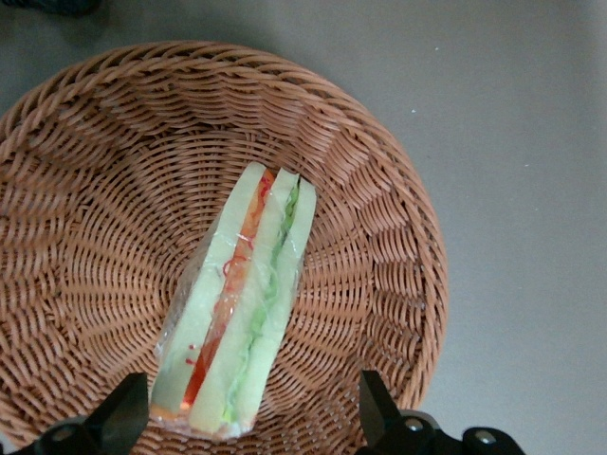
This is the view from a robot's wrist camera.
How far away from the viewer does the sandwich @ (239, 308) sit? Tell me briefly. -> 0.170 meters from the camera.
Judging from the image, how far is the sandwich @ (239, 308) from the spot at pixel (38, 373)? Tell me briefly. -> Roughly 0.169 meters.
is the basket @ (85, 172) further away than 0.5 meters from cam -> no
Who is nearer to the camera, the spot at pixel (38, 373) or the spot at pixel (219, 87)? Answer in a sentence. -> The spot at pixel (219, 87) is the nearer one.
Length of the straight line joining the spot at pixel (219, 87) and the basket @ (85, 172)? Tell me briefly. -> Roughly 0.108 meters in a straight line.
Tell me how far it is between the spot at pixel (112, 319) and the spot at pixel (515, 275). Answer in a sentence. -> I get 0.293 meters.
